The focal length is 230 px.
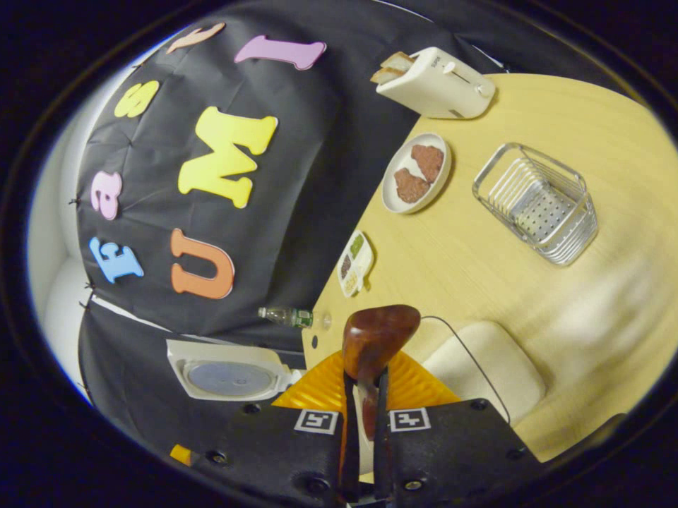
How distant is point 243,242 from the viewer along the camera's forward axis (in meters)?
0.774

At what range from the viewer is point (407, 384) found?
3.38 inches

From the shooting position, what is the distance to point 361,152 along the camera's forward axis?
644 millimetres

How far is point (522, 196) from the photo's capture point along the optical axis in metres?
0.206

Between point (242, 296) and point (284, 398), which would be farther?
point (242, 296)

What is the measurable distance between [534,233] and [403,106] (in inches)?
25.22

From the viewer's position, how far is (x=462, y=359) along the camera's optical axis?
216 millimetres

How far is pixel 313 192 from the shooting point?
705 mm

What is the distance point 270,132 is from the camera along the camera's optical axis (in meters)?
0.587

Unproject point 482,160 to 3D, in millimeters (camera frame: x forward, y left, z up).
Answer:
(284, -227, 176)

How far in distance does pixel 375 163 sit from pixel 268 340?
100.5cm

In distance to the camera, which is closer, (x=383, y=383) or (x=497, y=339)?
(x=383, y=383)

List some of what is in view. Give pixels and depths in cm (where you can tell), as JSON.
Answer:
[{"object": "wooden spoon", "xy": [376, 339], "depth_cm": 8.0}, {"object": "plate", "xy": [416, 173], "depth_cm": 44.4}, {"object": "table", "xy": [613, 282]}, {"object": "toaster", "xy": [436, 82]}]

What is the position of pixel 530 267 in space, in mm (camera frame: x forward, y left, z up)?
(189, -217, -17)

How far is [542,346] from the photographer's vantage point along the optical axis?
5.66 inches

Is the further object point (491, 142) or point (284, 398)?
point (491, 142)

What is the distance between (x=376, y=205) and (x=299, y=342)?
2.862 feet

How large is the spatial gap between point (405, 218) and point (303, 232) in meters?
0.408
